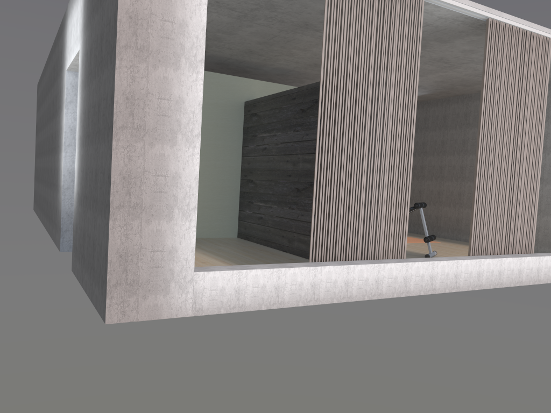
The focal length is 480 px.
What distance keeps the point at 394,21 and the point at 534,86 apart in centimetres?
213

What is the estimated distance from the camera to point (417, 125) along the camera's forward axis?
395 inches

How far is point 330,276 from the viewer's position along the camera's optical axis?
389 centimetres

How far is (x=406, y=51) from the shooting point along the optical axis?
4.43 m

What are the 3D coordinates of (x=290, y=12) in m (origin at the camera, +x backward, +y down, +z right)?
(-5.19, -2.11, 0.17)

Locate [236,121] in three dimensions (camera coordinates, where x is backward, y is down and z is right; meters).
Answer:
(-7.44, -1.33, -0.61)

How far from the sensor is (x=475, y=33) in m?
5.53

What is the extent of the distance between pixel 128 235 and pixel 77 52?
2470 millimetres

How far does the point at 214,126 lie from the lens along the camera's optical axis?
7275 mm

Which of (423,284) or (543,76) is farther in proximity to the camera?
(543,76)

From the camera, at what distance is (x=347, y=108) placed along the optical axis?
411 cm

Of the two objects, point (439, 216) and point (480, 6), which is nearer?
point (480, 6)

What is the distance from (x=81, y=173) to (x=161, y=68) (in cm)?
155

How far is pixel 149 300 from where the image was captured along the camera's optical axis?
316cm

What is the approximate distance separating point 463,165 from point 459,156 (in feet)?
0.69

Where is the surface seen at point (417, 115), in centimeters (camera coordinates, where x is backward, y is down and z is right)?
(-1005, -191, 300)

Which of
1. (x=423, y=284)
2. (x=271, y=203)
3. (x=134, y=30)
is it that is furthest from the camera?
(x=271, y=203)

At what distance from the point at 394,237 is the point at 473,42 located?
9.78 feet

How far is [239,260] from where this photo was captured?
216 inches

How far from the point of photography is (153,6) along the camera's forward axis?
9.95 feet

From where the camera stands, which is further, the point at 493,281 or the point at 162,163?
the point at 493,281

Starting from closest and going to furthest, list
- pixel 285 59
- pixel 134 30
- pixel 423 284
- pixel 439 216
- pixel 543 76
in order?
pixel 134 30, pixel 423 284, pixel 543 76, pixel 285 59, pixel 439 216

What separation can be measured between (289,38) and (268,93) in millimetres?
1621
